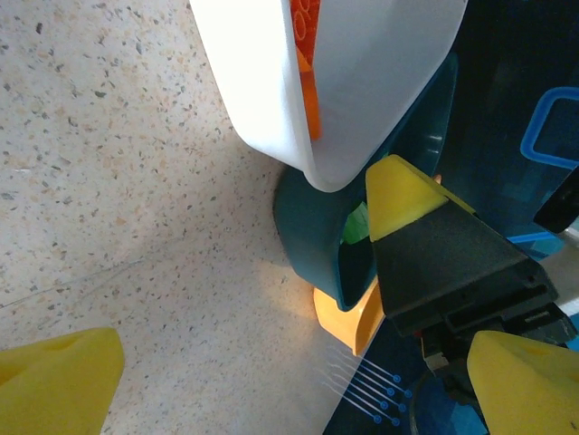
Q: how far away is the surface at <461, 160> from the camera in this shot
A: roughly 64.3 cm
Q: between the white tub at <362, 91> and the surface at <196, 234> which is further from camera
A: the white tub at <362, 91>
Q: Farther one, the surface at <289, 347> or the surface at <384, 300>?
A: the surface at <289, 347>
Q: What is the distance between the camera and the surface at <60, 23>?
A: roughly 12.1 cm
Q: Compute the depth of the surface at <154, 13> in camera coordinates.
A: roughly 14.7 cm
Q: What's the distance to the surface at <187, 135> from the camera position?
A: roughly 18.5 cm
